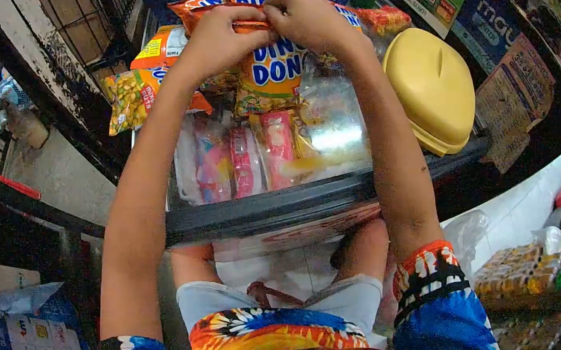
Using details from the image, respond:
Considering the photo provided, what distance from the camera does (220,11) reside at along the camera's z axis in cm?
20.7

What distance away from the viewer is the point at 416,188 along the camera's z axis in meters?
0.24

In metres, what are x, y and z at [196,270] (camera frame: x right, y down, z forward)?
(-0.210, 0.254, 0.577)

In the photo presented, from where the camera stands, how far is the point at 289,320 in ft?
1.48

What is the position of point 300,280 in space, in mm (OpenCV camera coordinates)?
(96, 456, 990)

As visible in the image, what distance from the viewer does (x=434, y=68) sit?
0.976 feet

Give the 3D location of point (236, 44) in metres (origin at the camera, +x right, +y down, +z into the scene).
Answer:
(-0.041, -0.130, 0.217)

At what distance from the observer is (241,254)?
970 millimetres

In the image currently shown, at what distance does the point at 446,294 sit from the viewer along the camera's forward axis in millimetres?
175

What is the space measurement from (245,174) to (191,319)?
366 millimetres

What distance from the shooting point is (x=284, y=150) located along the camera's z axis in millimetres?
456

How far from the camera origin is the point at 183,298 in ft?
1.63

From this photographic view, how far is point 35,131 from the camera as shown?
3.756 feet
